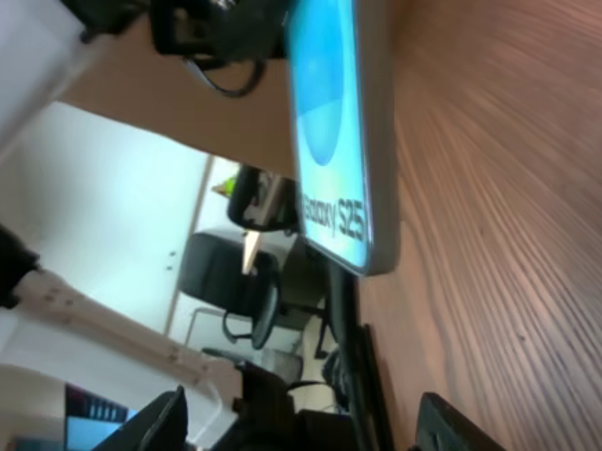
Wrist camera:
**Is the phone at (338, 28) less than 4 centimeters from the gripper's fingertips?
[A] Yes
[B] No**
B

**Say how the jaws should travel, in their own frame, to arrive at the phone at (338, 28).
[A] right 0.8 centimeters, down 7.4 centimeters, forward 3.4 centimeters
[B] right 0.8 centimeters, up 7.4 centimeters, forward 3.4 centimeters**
B

